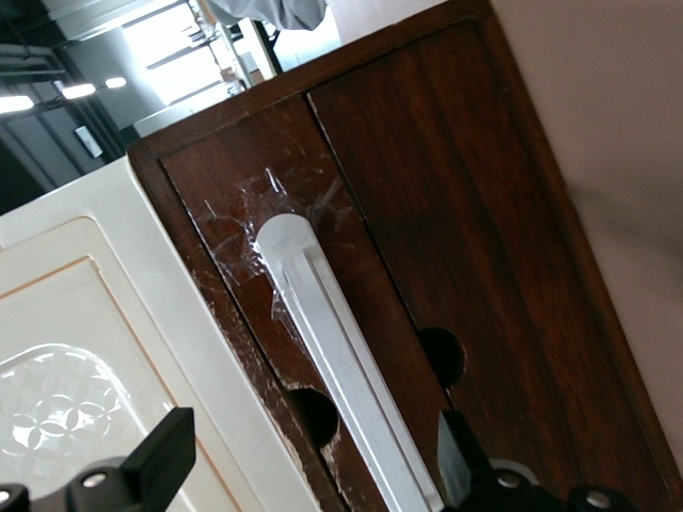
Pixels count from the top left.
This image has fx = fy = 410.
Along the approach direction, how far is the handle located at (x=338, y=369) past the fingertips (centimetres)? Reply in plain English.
It's 3.2 cm.
